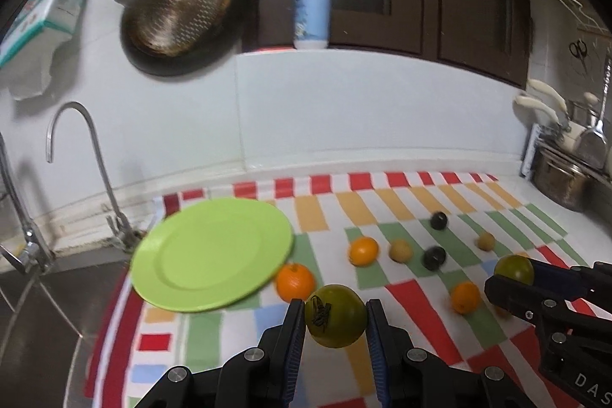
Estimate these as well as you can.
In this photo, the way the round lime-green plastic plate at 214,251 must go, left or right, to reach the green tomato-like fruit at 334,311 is right.
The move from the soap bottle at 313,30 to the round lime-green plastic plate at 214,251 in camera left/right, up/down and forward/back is 11.7cm left, 35.3cm down and 1.3cm back.
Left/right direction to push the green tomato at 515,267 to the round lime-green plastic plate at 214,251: left.
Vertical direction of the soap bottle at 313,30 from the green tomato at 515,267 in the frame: up
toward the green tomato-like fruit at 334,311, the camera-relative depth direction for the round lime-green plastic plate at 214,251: closer
